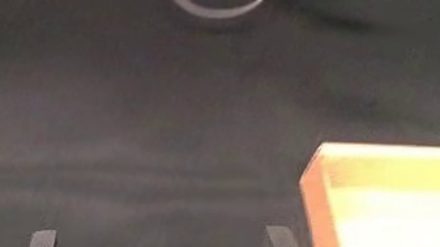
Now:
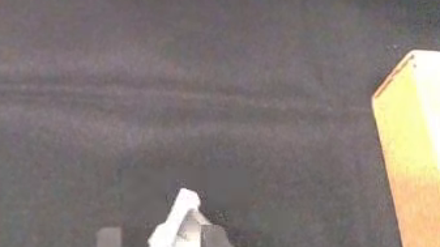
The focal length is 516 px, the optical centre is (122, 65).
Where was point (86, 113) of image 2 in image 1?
[83, 194]
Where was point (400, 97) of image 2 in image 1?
[314, 180]
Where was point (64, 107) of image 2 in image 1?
[66, 190]
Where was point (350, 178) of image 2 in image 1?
hidden
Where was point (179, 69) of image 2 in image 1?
[153, 159]
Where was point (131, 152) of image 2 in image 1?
[117, 224]
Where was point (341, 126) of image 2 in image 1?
[277, 200]
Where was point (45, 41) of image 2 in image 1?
[50, 138]
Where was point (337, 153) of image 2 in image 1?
[274, 222]
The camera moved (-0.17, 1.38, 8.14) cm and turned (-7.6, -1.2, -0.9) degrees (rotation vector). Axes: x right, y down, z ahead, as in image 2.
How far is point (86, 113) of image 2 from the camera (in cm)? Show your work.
Same point in image 1: (83, 194)
Lens distortion: small
Without the rotation = (83, 194) rotated by (7.6, 1.2, 0.9) degrees = (93, 123)
Parallax in y = 123 - 113 = 10 px
Pixels from centre = 123 - 65 = 58 px
Depth = (focal length × move down - pixels from centre × move ahead) / parallax = (516 × 1.38 - 58 × 8.14) / 10 = (712.08 - 472.12) / 10 = 239.96 / 10 = 24.0 cm
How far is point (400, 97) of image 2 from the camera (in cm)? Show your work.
Same point in image 1: (314, 180)
Lens distortion: small
Without the rotation = (314, 180) rotated by (7.6, 1.2, 0.9) degrees = (321, 113)
Parallax in x = 321 - 400 = -79 px
Pixels from centre = 321 - 122 = 199 px
Depth = (focal length × move right - pixels from centre × move ahead) / parallax = (516 × (-0.17) - 199 × 8.14) / (-79) = (-87.72 - 1619.86) / (-79) = -1707.58 / (-79) = 21.6 cm
